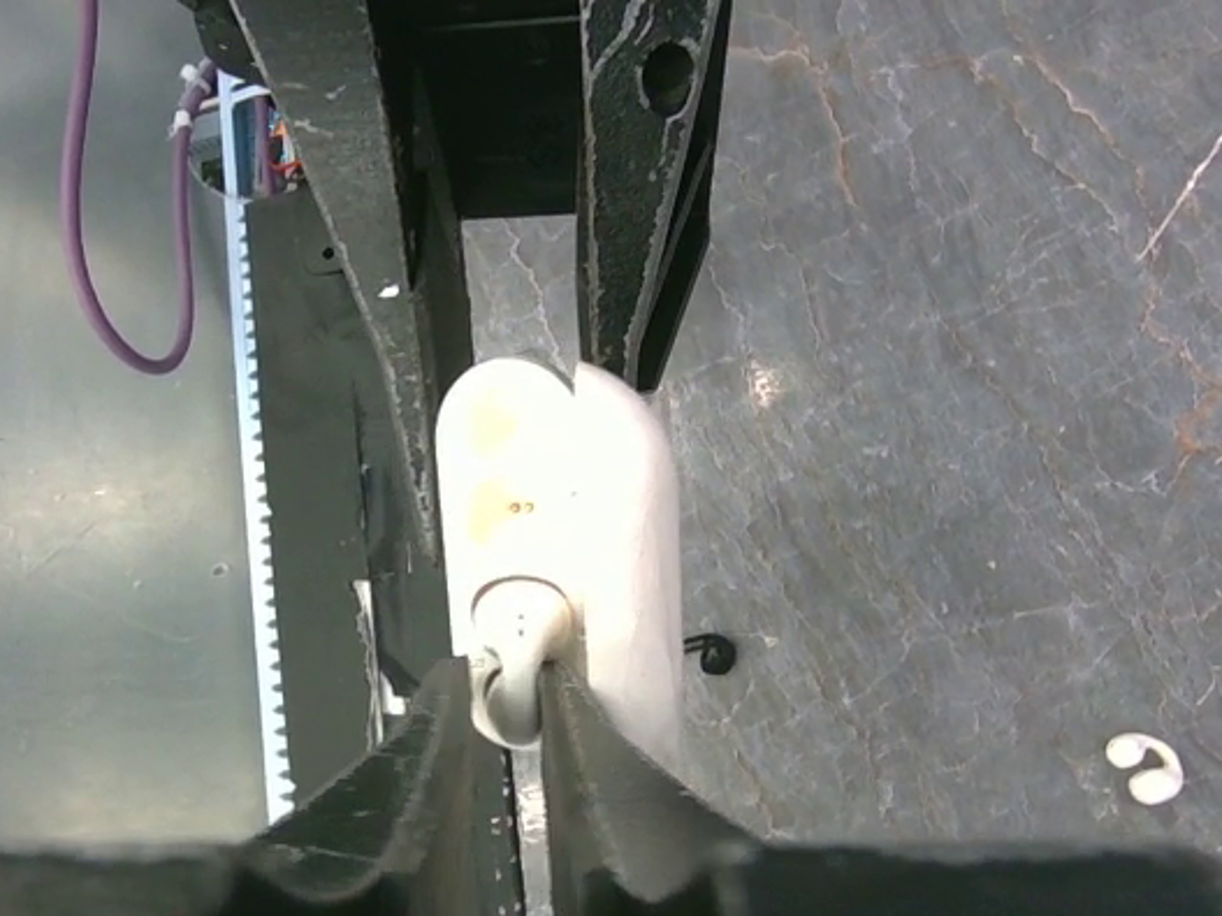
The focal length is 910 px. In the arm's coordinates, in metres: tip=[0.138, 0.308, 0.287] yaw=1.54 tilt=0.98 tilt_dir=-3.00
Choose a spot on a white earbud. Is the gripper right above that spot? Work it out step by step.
White earbud: at (1155, 787)
Where the gripper would land: (507, 685)
Gap right in the picture ≈ 0.193 m
Gap up in the picture ≈ -0.051 m
Picture right, in the arm's axes = (cos(yaw), sin(yaw)) = (cos(1.54), sin(1.54)) = (0.031, 1.000)
Picture up, in the arm's axes = (-sin(yaw), cos(yaw)) = (-1.000, 0.031)
Move = gap right × picture right + gap up × picture up = 0.193 × (0.031, 1.000) + (-0.051) × (-1.000, 0.031) = (0.057, 0.191) m
Target = tip + move = (0.138, 0.308) + (0.057, 0.191) = (0.195, 0.499) m
Length of the move = √(0.057² + 0.191²) = 0.199 m
Lined up (within 0.02 m)? 0.199 ≥ 0.02, so no
